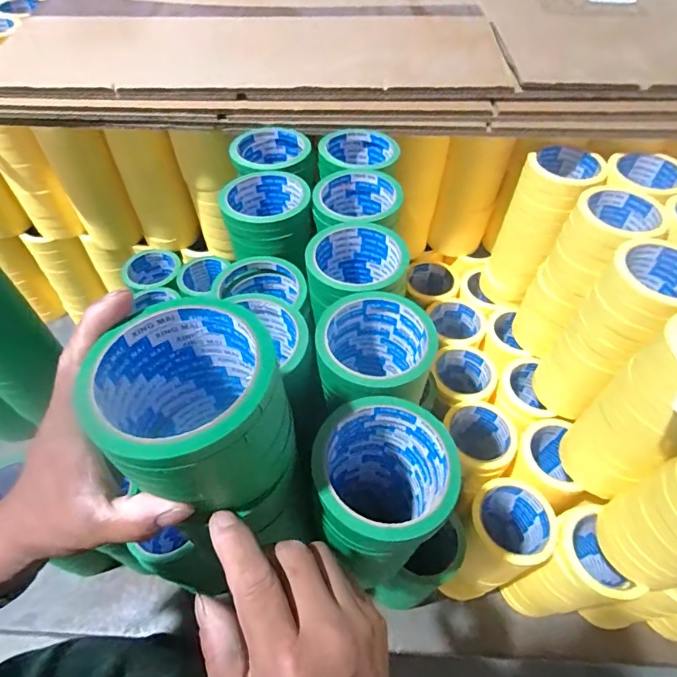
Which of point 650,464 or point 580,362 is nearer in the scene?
point 650,464

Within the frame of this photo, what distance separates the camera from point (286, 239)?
45.9 cm

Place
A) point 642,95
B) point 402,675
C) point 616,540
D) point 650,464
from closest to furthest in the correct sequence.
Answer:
point 650,464 < point 616,540 < point 642,95 < point 402,675

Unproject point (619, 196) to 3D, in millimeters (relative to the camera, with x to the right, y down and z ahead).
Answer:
(339, -172, 528)

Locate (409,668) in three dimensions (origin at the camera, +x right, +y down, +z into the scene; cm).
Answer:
(19.2, 88.9, 117.8)

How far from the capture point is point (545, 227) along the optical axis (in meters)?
0.593

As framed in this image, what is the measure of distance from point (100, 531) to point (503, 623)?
630 mm

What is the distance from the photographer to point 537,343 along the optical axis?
639 millimetres

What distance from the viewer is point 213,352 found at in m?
0.264

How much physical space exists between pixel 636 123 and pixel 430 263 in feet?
1.127

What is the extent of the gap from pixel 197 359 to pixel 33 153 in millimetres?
599

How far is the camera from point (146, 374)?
0.252 metres

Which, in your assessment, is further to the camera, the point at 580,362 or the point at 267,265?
the point at 580,362

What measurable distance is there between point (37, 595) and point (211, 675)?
0.615 meters

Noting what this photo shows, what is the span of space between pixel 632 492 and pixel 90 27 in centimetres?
92.7

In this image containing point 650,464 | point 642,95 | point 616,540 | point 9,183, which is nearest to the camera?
point 650,464

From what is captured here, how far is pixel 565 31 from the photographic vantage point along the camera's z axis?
62.8 cm

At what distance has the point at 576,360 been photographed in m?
0.535

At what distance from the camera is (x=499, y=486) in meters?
0.532

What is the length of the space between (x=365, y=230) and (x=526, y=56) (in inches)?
15.38

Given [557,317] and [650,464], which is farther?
[557,317]

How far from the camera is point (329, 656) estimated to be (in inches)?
7.87

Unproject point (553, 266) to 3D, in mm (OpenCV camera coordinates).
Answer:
(286, -96, 581)
